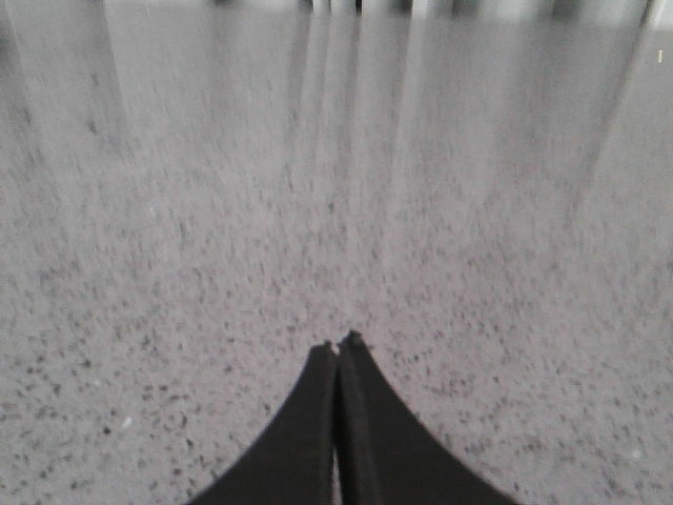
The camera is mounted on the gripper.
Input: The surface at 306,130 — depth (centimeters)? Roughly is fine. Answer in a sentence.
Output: The surface at 306,130 is at a depth of 32 cm.
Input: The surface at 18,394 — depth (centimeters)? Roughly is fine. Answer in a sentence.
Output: The surface at 18,394 is at a depth of 16 cm.
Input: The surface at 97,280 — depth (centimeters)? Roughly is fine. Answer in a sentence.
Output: The surface at 97,280 is at a depth of 20 cm.
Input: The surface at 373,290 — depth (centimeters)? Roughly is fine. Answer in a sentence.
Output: The surface at 373,290 is at a depth of 20 cm.
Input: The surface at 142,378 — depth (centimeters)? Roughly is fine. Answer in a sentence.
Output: The surface at 142,378 is at a depth of 17 cm.
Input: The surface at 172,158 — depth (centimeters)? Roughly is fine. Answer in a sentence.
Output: The surface at 172,158 is at a depth of 28 cm.
